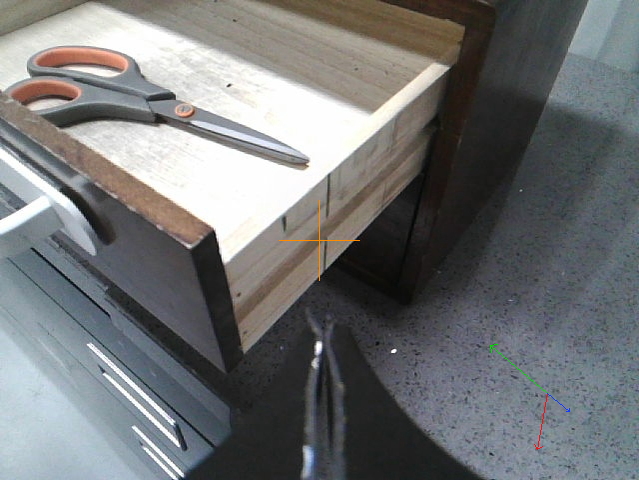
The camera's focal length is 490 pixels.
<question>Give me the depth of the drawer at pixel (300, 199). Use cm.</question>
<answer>17.4 cm</answer>
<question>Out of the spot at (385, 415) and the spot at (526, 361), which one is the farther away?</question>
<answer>The spot at (526, 361)</answer>
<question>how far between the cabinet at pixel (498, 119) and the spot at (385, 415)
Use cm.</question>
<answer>26.2 cm</answer>
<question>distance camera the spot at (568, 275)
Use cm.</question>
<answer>37.3 cm</answer>
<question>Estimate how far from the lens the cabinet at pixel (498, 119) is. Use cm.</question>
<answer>30.1 cm</answer>
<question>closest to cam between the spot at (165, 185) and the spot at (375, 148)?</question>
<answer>The spot at (375, 148)</answer>
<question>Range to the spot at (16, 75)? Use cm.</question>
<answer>31.7 cm</answer>
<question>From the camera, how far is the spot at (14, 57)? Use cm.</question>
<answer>33.3 cm</answer>
